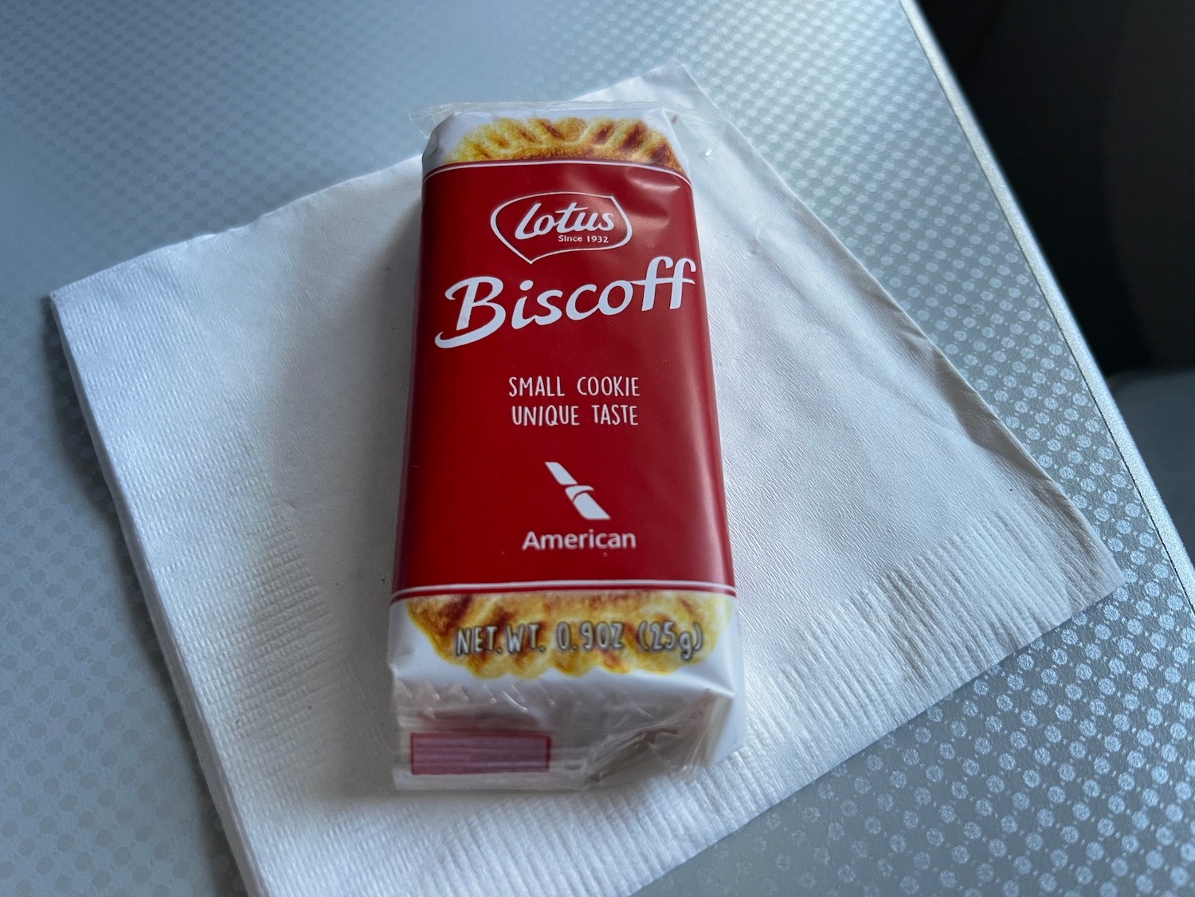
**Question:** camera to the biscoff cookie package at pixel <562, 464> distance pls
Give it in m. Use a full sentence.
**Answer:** The biscoff cookie package at pixel <562, 464> sits 0.167 m from the camera.

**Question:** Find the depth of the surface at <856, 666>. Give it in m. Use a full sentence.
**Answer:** The depth of the surface at <856, 666> is 0.174 m.

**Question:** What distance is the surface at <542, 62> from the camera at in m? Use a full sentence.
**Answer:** The surface at <542, 62> sits 0.239 m from the camera.

